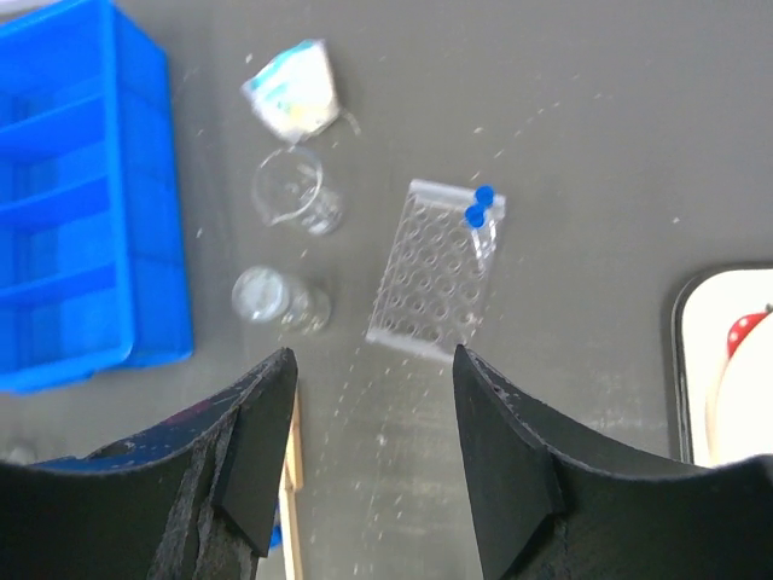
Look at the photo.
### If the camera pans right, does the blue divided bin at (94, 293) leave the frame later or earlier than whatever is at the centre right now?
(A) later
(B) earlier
B

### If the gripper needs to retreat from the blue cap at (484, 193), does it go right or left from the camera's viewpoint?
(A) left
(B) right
A

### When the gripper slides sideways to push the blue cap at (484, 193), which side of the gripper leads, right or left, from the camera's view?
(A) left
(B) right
B

